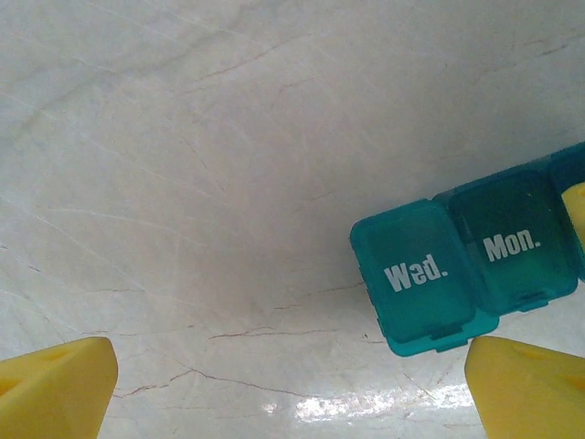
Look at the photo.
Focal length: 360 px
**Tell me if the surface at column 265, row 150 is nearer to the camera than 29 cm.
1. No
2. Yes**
2

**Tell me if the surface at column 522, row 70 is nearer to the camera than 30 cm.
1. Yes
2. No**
1

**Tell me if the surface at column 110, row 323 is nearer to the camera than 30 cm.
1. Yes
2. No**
1

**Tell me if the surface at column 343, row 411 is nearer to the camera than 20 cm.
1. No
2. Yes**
2

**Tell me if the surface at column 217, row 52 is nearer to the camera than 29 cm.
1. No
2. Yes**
2

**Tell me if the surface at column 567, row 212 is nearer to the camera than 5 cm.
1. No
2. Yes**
1

